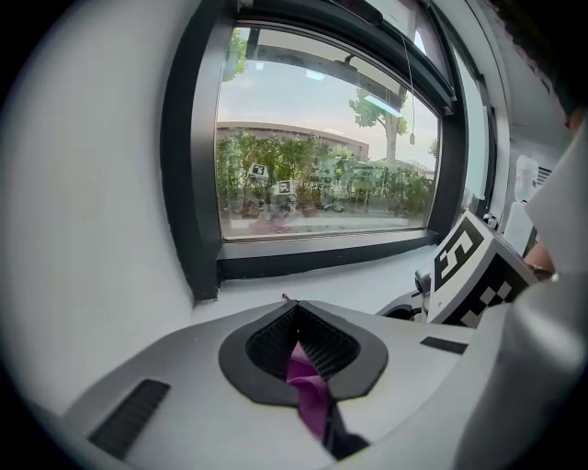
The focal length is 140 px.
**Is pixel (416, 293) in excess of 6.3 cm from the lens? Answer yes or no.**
yes

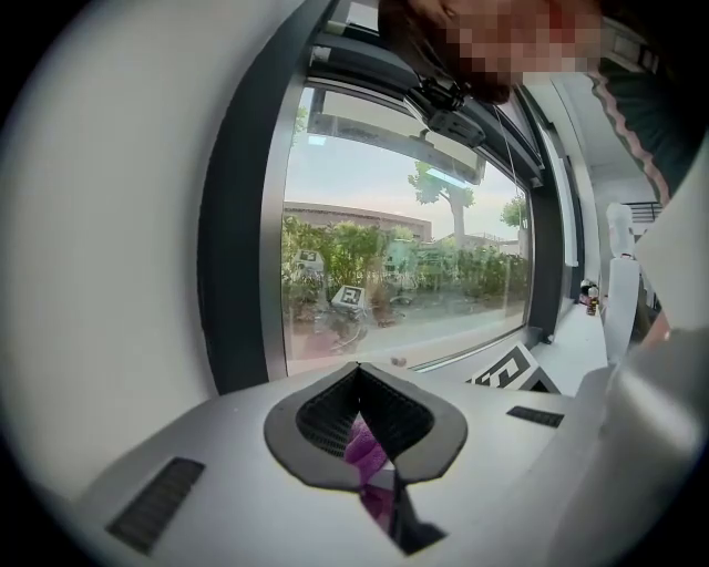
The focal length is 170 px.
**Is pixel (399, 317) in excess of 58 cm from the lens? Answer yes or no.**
no

